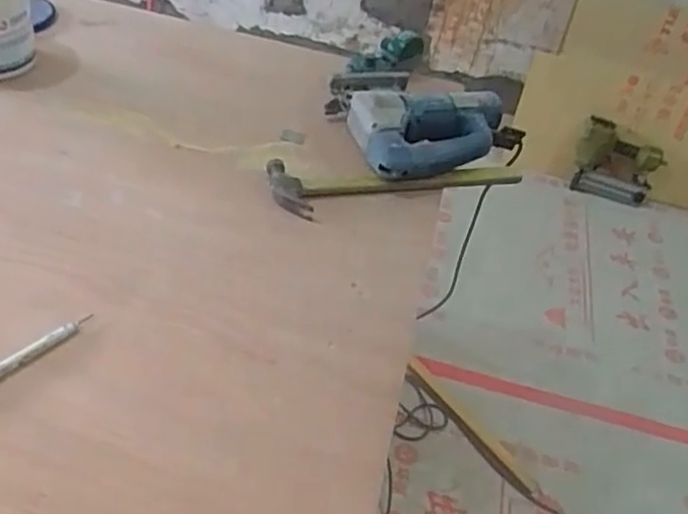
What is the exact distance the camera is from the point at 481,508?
4.730 ft

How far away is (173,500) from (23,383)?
0.192 metres

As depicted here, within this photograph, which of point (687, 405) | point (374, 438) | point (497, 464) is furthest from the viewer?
point (687, 405)

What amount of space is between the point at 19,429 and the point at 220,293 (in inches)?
9.98

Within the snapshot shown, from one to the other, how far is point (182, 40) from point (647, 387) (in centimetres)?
145.3

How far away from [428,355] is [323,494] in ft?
3.818

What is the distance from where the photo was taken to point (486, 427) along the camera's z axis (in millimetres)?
1591

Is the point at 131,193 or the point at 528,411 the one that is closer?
the point at 131,193

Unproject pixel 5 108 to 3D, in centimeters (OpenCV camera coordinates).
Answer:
(-48.8, -21.4, 96.1)

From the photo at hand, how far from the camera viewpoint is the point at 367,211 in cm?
91.6

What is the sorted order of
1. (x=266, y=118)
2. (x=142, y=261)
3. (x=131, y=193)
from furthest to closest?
(x=266, y=118) > (x=131, y=193) > (x=142, y=261)

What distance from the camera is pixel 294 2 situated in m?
2.365

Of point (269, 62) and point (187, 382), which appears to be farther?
point (269, 62)

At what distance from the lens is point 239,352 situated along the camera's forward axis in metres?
0.717

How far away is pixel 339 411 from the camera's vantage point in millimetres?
670

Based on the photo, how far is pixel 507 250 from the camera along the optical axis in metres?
1.900

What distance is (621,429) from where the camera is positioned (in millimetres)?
1668

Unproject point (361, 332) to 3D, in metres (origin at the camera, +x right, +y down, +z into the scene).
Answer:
(0.019, 0.086, 0.757)

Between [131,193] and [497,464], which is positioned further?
[497,464]

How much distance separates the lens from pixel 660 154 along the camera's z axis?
7.543 feet

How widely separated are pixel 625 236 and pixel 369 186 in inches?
61.49

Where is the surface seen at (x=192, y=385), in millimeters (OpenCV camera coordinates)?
(-152, 129, 673)

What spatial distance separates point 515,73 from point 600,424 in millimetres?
1322
